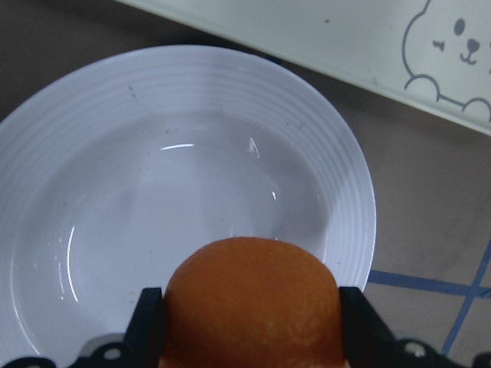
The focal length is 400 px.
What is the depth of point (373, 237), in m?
0.235
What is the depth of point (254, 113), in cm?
19.7
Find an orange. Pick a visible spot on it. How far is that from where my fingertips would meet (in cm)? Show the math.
Where the fingertips would meet: at (247, 306), depth ≈ 16.0 cm
Orange: at (253, 301), depth ≈ 13.1 cm
Ahead = object depth − fingertip depth = 13.1 − 16.0 = -2.9 cm
Right of the fingertips ≈ 0.0 cm
Down from the fingertips ≈ -1.2 cm
Total distance = √(ahead² + right² + down²) = √((-2.9)² + 0.0² + (-1.2)²) = 3.1 cm
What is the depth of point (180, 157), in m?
0.204
